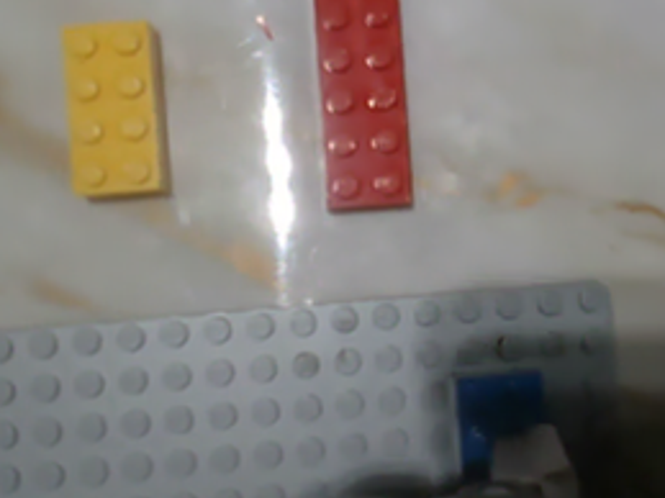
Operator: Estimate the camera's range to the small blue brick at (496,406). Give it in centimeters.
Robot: I'd estimate 20.5cm.
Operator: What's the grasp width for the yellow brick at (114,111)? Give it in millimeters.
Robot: My estimate is 17mm.
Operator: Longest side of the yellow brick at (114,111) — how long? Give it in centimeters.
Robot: That's around 3.2cm.
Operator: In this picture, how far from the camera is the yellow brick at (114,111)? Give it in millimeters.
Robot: Depth: 217mm.
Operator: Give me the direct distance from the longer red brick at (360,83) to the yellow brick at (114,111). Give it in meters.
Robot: ~0.046m
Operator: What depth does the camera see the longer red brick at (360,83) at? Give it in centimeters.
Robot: About 22.2cm.
